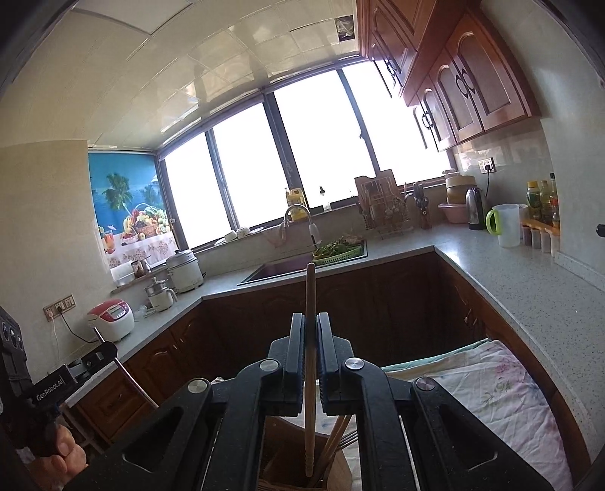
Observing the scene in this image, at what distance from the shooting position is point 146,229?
1.780 metres

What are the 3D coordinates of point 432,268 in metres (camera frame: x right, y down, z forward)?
(0.630, 0.047, 1.053)

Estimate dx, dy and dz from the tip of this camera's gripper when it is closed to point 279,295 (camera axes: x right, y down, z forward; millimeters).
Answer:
(-156, 163, 1157)

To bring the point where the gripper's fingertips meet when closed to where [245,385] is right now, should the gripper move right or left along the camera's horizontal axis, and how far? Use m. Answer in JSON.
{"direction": "left", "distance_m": 0.021}

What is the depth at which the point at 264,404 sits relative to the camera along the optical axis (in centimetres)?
6.4

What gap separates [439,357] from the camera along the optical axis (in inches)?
16.74

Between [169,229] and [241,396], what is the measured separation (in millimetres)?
2493

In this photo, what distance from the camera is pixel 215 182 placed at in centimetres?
199.2

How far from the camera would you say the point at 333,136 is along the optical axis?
5.502 feet

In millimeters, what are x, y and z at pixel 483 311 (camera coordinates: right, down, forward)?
(532, 157, 544)

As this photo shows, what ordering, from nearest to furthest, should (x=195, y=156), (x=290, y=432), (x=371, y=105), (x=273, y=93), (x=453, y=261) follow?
(x=290, y=432) < (x=453, y=261) < (x=371, y=105) < (x=273, y=93) < (x=195, y=156)

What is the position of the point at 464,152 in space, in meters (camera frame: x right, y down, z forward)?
(1.136, -0.772, 1.267)

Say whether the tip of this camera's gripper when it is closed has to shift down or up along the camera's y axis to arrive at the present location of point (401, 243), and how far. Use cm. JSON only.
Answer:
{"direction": "up", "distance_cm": 12.2}

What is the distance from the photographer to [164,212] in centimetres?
205.3

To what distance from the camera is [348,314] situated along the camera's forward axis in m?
1.235

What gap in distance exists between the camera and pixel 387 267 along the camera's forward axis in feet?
3.653

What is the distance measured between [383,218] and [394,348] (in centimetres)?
79.9

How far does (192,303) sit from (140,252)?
2.925ft

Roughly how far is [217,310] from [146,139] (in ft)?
6.078

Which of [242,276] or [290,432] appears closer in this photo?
[290,432]

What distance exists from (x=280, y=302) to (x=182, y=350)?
66.4 cm

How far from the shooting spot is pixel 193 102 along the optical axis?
1486 mm

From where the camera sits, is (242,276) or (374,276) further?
(242,276)

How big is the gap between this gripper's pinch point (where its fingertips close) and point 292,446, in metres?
0.215

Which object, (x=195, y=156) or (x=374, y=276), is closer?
(x=374, y=276)

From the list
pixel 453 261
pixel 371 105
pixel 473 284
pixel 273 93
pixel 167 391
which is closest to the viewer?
pixel 473 284

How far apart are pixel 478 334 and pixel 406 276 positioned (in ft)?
1.785
